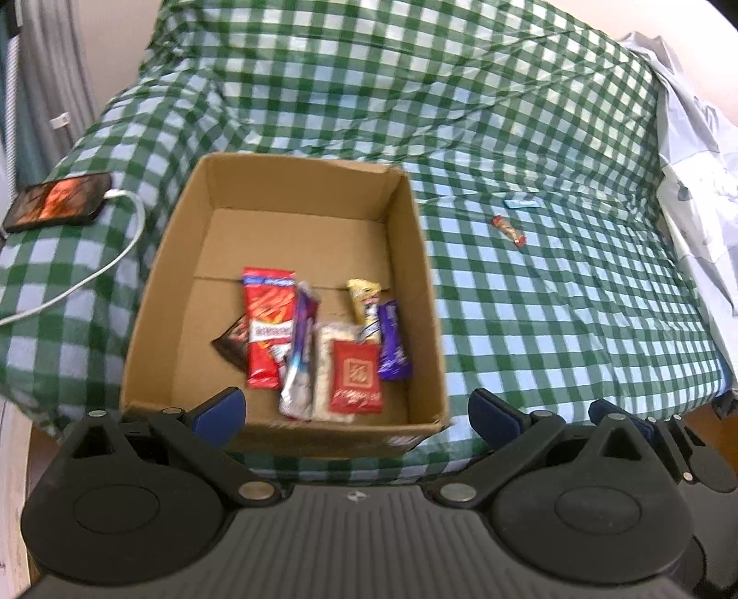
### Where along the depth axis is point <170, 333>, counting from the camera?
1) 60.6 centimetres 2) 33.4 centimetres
2) 33.4 centimetres

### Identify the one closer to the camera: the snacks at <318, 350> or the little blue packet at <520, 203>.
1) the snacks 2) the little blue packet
1) the snacks

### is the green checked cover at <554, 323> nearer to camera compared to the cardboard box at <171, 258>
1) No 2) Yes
1) No

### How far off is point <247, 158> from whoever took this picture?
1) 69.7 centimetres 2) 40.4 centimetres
2) 40.4 centimetres

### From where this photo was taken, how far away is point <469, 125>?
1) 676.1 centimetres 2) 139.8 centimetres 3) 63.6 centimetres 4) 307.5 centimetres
3) 63.6 centimetres

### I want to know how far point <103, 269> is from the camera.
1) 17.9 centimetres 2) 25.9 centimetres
2) 25.9 centimetres

